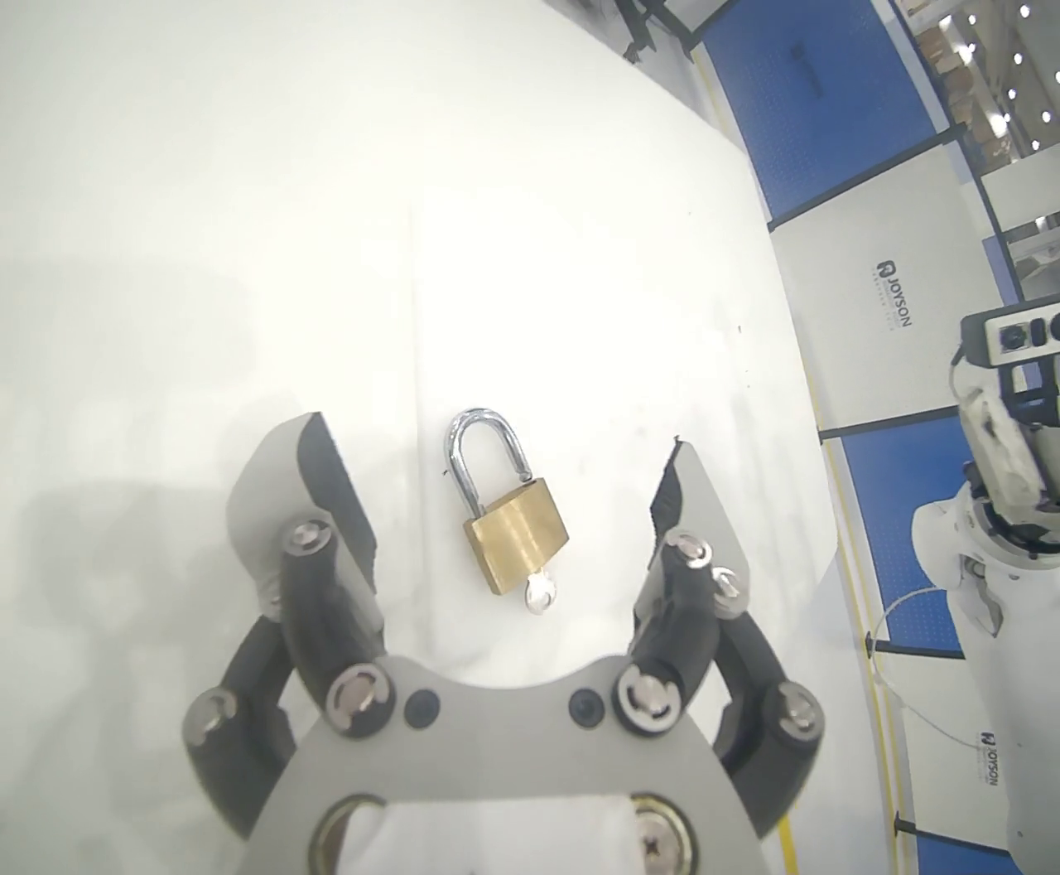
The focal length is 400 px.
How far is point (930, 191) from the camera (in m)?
1.873
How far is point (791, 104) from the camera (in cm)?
226.1
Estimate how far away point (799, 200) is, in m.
2.344
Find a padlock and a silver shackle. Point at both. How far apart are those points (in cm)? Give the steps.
Padlock: at (517, 533), depth ≈ 17.1 cm
Silver shackle: at (480, 414), depth ≈ 18.1 cm
Offset in the image plane ≈ 5.4 cm
Depth offset = 18.1 − 17.1 = 1.0 cm
Straight-line distance = √(offset in the image plane² + depth offset²) = √(5.4² + 1.0²) = 5.5 cm
